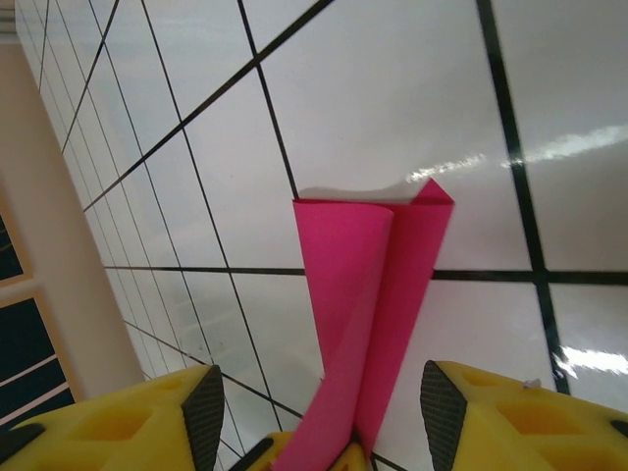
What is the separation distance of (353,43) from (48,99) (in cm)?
63.5

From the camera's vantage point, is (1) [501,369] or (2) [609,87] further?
(1) [501,369]

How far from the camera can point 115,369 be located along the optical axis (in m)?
0.708

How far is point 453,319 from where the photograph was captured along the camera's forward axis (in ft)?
0.436

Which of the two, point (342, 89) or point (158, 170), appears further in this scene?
point (158, 170)

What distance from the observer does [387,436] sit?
184mm

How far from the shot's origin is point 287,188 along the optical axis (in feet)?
0.600

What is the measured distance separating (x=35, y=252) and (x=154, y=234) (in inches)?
16.56

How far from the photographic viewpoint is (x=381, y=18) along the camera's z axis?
0.118 metres

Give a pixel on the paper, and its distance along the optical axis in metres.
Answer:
[368, 295], 0.146 metres

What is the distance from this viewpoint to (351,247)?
160 mm

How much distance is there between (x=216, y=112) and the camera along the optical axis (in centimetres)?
21.2

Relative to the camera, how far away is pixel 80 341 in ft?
2.229

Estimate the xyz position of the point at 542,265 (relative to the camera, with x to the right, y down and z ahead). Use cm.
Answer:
(6.2, 0.7, 10.4)

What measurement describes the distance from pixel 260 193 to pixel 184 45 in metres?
0.096

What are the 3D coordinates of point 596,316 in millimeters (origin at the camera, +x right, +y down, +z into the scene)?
(72, 20, 98)

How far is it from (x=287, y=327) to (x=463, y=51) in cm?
17.0
